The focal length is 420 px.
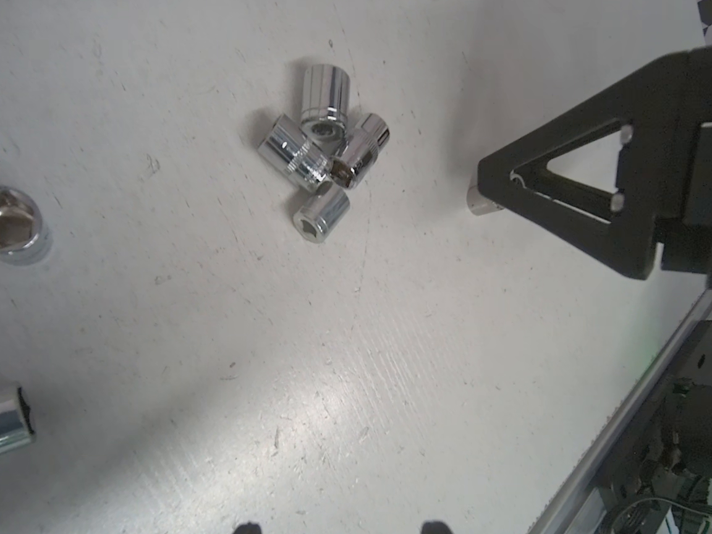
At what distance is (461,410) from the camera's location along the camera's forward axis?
219 mm

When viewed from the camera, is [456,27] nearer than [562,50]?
Yes

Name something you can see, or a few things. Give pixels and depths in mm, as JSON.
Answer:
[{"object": "upright socket", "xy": [6, 223], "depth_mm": 94}]

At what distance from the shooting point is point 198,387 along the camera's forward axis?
0.474 feet

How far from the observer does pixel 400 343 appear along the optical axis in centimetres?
20.0

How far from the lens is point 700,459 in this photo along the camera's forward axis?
294 mm

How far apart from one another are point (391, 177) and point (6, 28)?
152mm

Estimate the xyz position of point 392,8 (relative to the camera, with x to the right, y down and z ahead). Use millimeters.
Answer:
(16, -117, 212)

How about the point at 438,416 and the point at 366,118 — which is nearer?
the point at 366,118

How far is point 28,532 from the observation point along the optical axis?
0.368 ft

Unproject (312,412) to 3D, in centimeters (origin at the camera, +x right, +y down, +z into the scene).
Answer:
(-1.9, 5.8, 17.0)

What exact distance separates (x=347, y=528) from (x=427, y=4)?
0.241 m

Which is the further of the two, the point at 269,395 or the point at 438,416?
the point at 438,416

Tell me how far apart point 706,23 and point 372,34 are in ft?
1.466

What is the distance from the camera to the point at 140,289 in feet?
0.445

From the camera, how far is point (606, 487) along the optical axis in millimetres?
278

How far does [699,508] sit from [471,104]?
10.80 inches

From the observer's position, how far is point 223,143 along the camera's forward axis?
15.7cm
